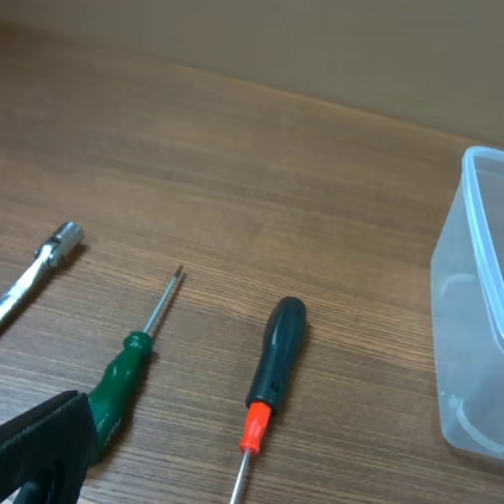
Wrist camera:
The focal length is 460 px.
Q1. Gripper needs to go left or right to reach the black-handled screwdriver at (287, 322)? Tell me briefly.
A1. Left, that's it.

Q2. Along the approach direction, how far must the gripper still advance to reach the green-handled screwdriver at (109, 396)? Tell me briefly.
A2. 9.5 cm more.

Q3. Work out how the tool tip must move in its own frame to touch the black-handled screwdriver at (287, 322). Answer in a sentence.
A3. Move 1.4 cm to the left, 8.3 cm down and 15.3 cm forward.

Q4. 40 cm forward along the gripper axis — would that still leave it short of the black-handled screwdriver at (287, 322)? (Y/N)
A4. N

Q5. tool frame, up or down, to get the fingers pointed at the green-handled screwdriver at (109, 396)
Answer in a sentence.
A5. Move down.

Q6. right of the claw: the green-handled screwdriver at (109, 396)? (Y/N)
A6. N

